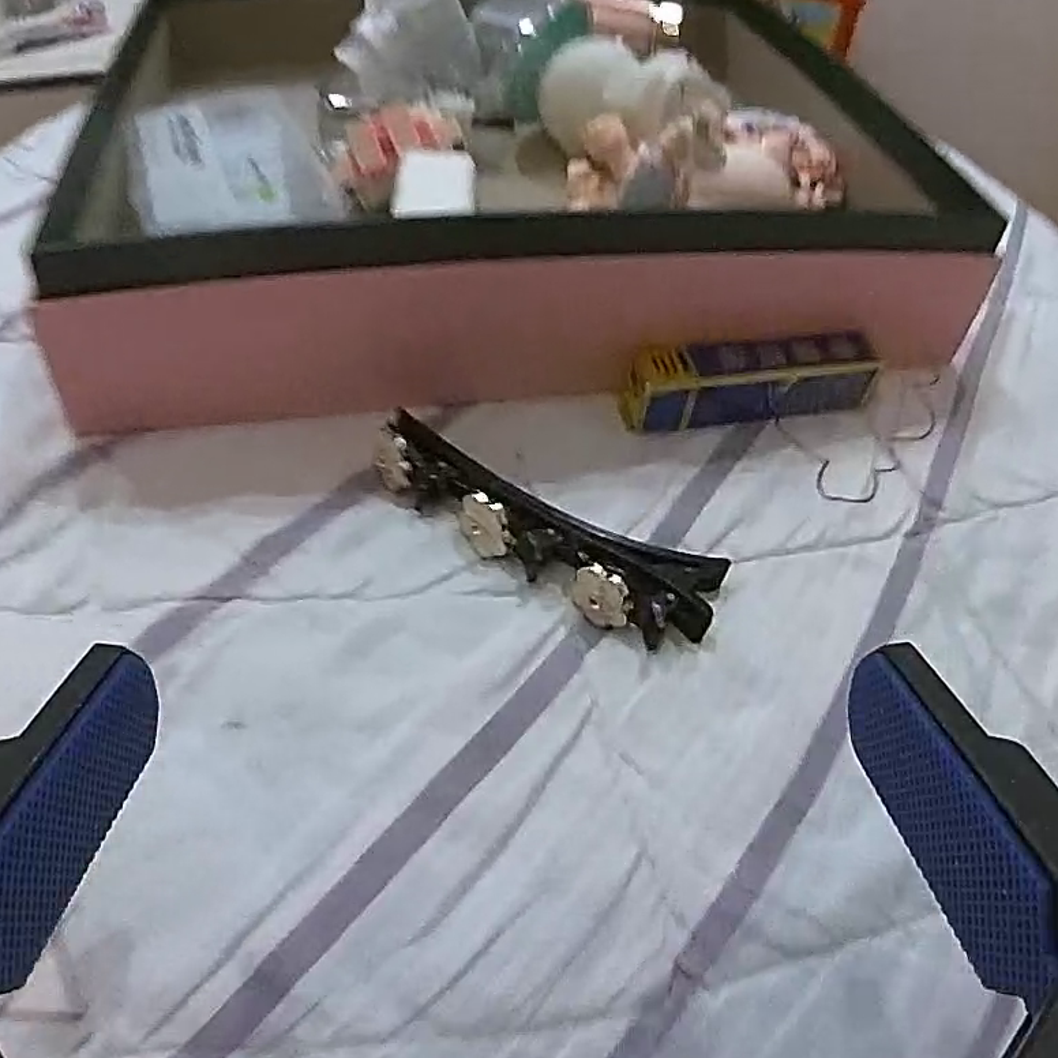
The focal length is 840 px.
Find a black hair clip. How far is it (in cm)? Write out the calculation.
Position in the image: (640, 585)
Endpoints: (375, 460), (712, 616)
Size in the image = √((712 - 375)² + (616 - 460)²) = 371 px
True size ≈ 8.7 cm
Distance = focal length × true size / size in the image = 840 × 8.7 / 371 = 19.7 cm
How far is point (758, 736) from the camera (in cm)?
16.2
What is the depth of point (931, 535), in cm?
20.3
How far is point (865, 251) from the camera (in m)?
0.215
